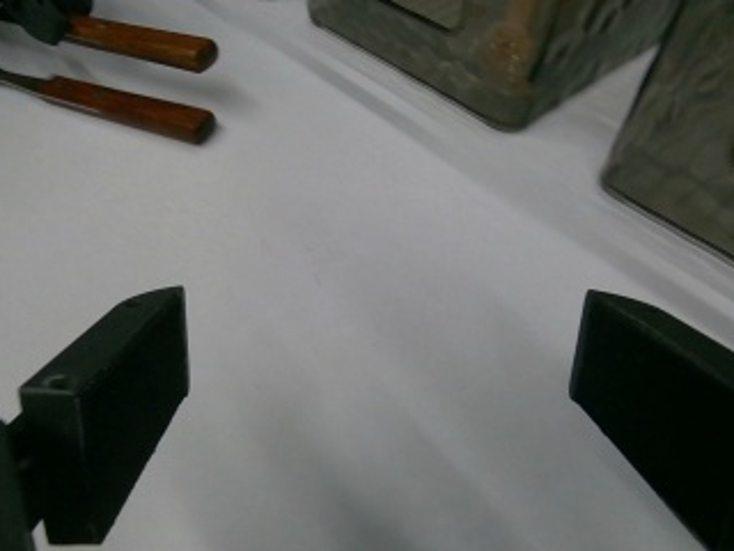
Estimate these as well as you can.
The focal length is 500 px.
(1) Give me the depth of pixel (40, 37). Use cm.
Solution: Approximately 22.5 cm
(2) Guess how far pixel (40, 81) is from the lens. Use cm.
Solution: Approximately 23.8 cm
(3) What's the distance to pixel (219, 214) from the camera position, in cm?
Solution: Approximately 19.2 cm
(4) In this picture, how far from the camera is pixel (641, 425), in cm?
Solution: Approximately 8.4 cm
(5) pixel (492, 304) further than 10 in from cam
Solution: No
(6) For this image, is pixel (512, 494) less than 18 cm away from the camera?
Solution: Yes
